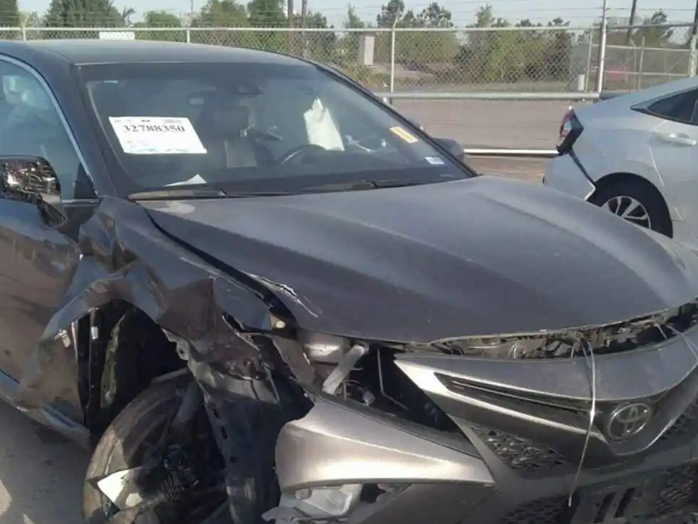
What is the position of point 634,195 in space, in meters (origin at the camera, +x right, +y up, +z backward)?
(1.94, 0.45, -7.72)

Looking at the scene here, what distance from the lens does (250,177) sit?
3.95 metres

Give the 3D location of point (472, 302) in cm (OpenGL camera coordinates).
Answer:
(33, -11, -296)

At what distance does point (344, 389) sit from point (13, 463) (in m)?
2.07

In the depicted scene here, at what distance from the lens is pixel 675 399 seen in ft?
10.1

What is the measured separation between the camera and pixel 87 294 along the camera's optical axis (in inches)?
132

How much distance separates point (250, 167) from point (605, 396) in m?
1.68

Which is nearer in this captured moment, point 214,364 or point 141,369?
point 214,364

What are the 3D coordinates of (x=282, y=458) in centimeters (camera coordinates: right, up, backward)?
(-17, -49, -271)

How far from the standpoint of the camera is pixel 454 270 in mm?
3128

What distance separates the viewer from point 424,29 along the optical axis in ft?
60.4

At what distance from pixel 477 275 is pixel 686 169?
15.5ft

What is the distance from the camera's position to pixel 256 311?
2871 mm

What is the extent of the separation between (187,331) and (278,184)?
3.61 feet

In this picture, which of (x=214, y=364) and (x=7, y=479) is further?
(x=7, y=479)

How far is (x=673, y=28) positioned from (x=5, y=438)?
45.7 feet

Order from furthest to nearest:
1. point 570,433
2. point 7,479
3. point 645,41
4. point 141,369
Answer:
point 645,41 → point 7,479 → point 141,369 → point 570,433

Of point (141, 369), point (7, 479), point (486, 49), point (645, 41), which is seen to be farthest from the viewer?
point (645, 41)

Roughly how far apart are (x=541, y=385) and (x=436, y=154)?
1986mm

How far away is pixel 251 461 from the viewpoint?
281cm

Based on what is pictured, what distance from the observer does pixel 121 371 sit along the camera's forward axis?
3.50m

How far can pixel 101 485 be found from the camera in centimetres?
329

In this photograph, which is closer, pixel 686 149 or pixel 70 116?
pixel 70 116
